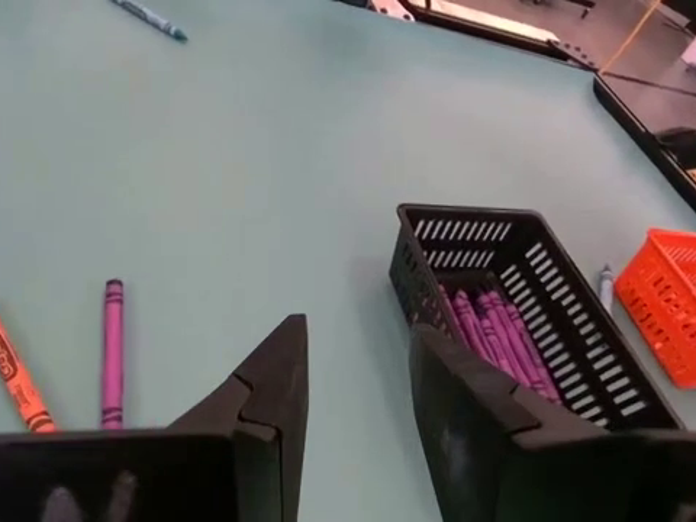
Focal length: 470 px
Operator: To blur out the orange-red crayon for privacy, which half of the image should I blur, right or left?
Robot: left
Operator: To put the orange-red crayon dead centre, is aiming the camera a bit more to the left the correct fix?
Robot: yes
